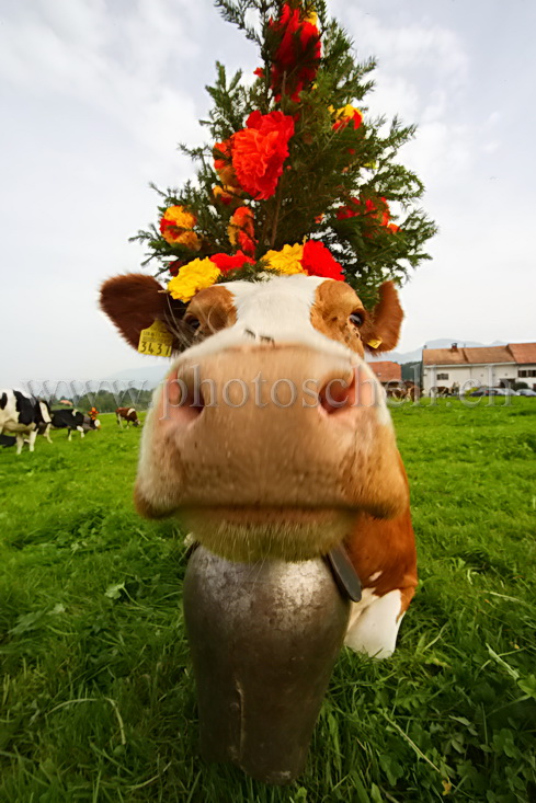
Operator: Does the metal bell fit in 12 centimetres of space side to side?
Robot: Nope.
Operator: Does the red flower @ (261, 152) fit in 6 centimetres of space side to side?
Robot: Nope.
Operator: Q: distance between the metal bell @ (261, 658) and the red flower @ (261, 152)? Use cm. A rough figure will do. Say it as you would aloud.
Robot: Eighty-two centimetres.
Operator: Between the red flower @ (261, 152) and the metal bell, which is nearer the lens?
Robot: The metal bell.
